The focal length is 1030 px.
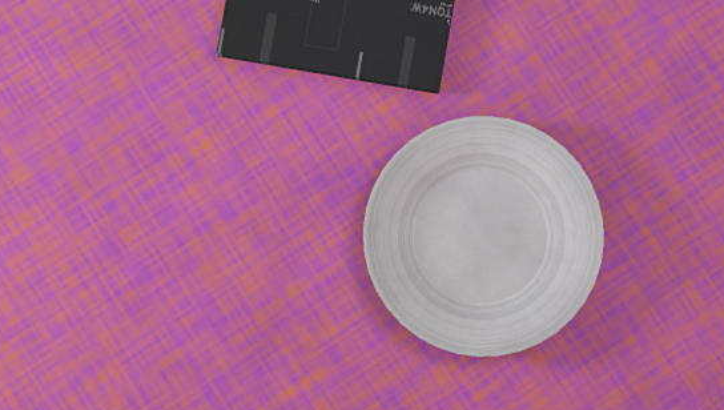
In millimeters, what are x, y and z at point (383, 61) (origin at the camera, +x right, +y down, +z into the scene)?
(16, -106, 767)

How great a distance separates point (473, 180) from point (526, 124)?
0.057m

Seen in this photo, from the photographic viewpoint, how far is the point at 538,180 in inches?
30.15

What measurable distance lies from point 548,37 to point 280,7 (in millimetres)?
203

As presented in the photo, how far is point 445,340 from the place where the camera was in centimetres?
74.8

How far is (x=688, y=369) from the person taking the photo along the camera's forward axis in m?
0.768

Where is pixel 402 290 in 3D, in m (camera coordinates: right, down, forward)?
(0.030, 0.063, 0.754)

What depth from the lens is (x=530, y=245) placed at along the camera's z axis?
2.517 feet

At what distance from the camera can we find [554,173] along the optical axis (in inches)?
29.98

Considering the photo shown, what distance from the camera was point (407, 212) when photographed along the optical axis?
764 millimetres

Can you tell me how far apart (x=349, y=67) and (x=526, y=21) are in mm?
139

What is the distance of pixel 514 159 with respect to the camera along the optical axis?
0.765 meters

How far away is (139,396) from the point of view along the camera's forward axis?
760 millimetres

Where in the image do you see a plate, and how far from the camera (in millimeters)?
(483, 236), 767 millimeters
